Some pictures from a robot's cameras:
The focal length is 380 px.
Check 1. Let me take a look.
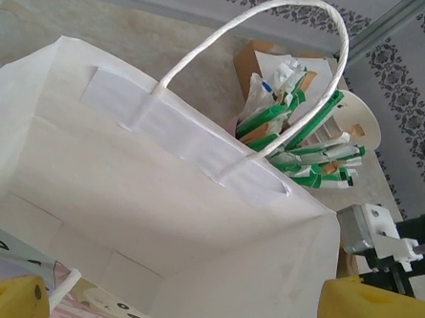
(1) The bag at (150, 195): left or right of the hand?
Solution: Left
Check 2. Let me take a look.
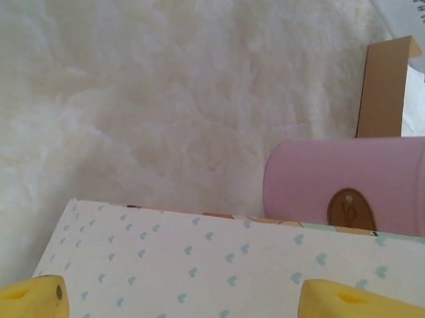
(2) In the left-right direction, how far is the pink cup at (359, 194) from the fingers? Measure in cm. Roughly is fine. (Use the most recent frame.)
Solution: Right 14 cm
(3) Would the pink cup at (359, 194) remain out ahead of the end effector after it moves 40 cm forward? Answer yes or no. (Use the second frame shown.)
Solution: No
